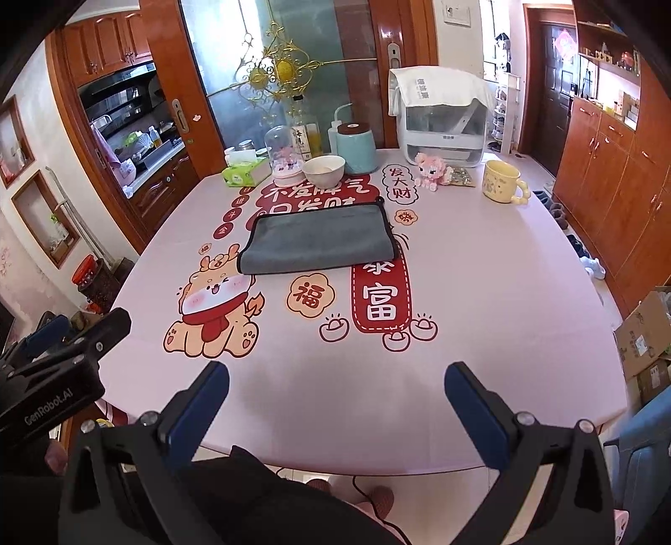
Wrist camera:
> Can you tell how far the surface at (523, 364) is from the camera (millimeters)? No need to be exact. Spell it out.
Two hundred eighty-eight millimetres
> Can you measure the surface at (493, 268) to the surface at (512, 467) (millimeters)? No need to be exact. Spell it out.
Four hundred thirty-three millimetres
> What's the range from the camera to the surface at (461, 115) (millimeters)? No need to be exact. Spell it out.
Five hundred twelve millimetres
> Depth reading at the surface at (363, 409) (millimeters)? No need to be exact. Spell it out.
Two hundred ninety-six millimetres
